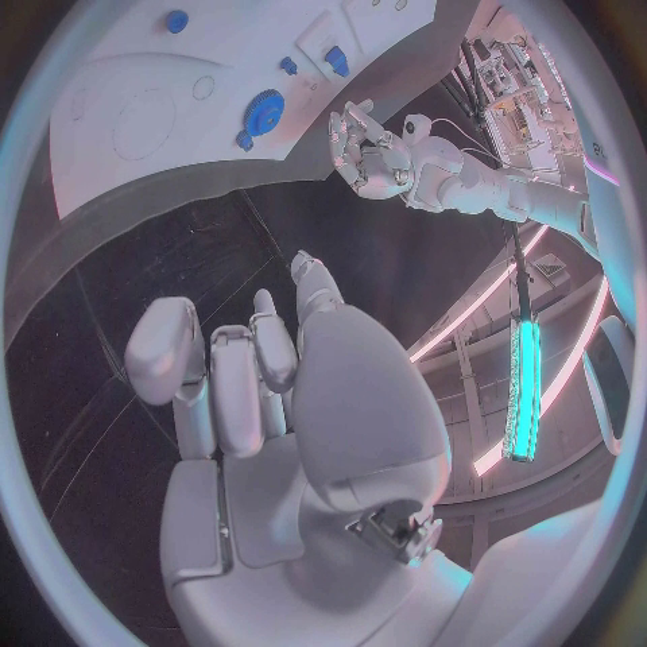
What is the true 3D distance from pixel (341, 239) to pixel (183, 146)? approximately 774mm
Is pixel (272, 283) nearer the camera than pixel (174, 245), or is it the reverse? pixel (174, 245)
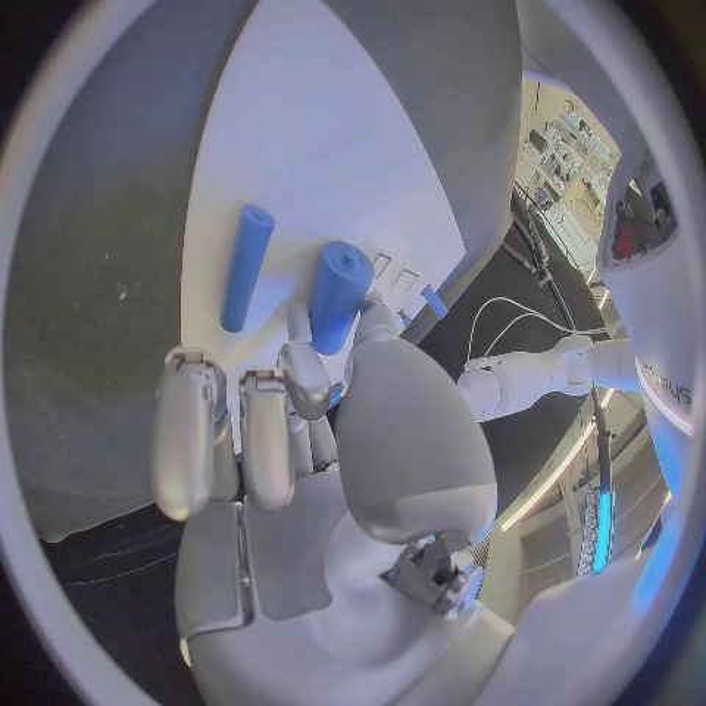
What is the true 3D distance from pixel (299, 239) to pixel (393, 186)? approximately 67mm
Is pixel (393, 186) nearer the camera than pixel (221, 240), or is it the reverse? pixel (221, 240)
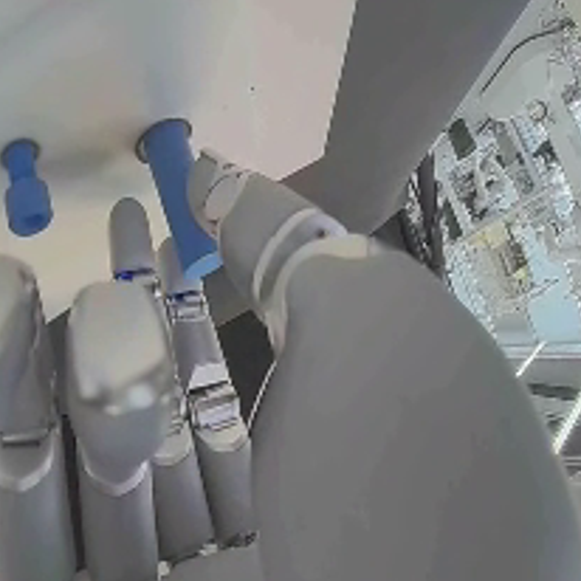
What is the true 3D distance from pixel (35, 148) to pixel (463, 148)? approximately 3304mm
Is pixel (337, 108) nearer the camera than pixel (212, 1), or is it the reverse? pixel (212, 1)
